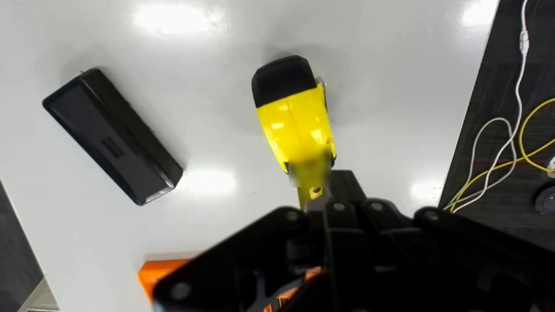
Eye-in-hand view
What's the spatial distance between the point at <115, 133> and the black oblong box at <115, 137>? 0.4 centimetres
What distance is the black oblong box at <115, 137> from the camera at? 27.9 centimetres
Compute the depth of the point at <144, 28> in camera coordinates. 26.3 centimetres
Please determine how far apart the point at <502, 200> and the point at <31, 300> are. 198.7 centimetres
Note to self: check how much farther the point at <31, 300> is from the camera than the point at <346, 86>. 91.2 centimetres
